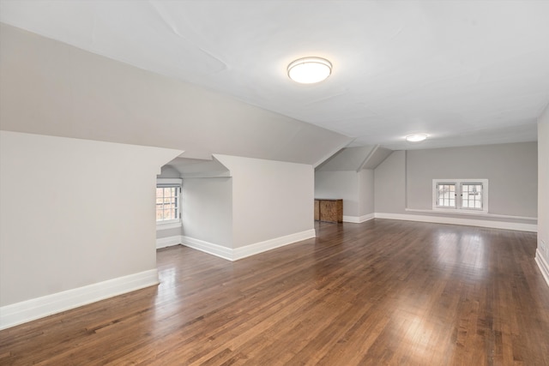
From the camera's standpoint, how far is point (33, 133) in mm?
2566

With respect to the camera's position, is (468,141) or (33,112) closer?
(33,112)

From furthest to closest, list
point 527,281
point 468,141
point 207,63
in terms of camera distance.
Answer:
1. point 468,141
2. point 527,281
3. point 207,63

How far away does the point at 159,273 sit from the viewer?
152 inches

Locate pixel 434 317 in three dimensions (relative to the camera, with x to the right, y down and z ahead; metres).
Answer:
(1.59, 1.34, 2.60)

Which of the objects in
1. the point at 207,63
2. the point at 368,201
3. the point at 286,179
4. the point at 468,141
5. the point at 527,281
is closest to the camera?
the point at 207,63

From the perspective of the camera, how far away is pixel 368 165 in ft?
28.0

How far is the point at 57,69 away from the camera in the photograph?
215 centimetres

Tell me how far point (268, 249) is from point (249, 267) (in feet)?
3.44

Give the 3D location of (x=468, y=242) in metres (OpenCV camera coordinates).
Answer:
(4.24, 1.29, 5.71)

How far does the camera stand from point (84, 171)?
2914mm

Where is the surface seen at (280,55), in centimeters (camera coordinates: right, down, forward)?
(5, -105, 214)

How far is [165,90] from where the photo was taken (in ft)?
9.07

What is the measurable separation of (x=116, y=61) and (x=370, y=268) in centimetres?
412

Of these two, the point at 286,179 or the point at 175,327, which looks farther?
the point at 286,179

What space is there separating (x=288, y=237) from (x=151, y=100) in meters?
3.83

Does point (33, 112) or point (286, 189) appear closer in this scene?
point (33, 112)

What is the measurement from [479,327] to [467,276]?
5.09 feet

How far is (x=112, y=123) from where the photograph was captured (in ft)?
9.33

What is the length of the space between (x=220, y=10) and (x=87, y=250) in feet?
9.41

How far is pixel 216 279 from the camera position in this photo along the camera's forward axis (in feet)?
11.9

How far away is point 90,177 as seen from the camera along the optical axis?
2.96m

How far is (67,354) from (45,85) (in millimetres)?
2207
